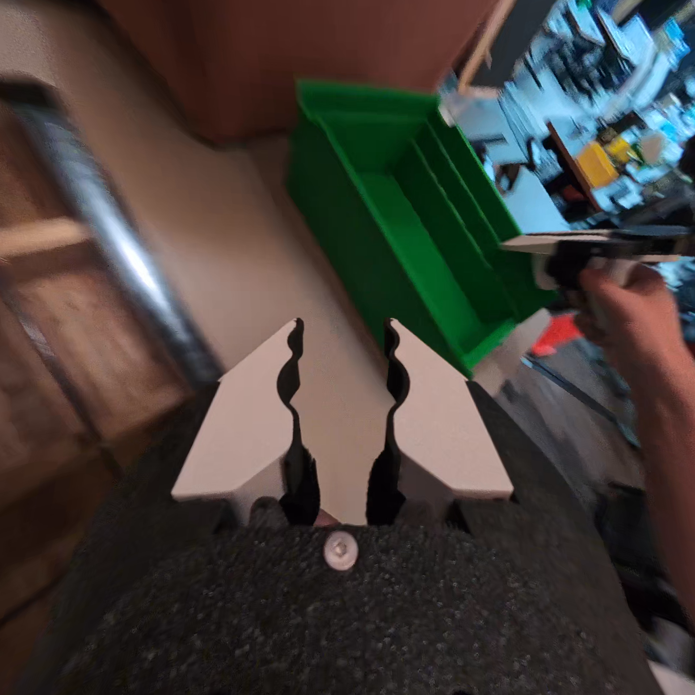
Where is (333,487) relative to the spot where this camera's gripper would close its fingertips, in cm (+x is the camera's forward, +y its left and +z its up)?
(10.7, 1.3, -13.9)

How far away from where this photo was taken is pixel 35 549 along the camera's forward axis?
0.18 metres

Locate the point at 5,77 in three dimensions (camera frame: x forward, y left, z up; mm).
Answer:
(226, 265, 209)

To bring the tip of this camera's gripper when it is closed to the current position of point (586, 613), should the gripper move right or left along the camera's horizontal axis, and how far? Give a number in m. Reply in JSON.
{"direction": "right", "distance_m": 0.038}

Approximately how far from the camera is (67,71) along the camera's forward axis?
25.1 centimetres

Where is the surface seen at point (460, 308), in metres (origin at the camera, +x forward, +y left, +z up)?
(0.411, -0.159, 0.055)

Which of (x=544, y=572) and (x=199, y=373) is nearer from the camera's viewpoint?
(x=544, y=572)

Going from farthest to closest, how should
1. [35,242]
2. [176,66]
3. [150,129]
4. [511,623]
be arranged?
[150,129], [176,66], [35,242], [511,623]

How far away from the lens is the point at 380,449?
0.29 m

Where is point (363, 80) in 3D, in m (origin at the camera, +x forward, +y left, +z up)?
(0.329, -0.018, 0.302)

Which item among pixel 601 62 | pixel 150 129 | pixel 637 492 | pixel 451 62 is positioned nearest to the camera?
pixel 150 129

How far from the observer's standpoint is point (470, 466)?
68mm

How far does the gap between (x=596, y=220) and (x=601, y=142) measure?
2.056ft

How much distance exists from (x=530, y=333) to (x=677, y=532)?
286 millimetres

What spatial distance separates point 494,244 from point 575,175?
2487 mm

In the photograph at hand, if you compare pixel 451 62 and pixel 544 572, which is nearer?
pixel 544 572

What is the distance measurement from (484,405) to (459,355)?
0.543 feet

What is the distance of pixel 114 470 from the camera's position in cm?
20.1

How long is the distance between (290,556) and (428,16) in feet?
1.53

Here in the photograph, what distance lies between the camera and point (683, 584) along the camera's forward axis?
0.965ft

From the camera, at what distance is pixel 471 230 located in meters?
0.39

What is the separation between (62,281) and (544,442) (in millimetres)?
2600

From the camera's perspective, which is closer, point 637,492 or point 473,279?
point 473,279

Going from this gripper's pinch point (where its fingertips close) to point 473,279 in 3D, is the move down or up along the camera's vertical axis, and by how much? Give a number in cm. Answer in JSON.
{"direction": "up", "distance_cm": 7.9}

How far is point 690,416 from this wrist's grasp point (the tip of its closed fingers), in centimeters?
35.4

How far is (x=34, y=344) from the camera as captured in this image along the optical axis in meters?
0.20

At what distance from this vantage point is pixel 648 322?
286mm
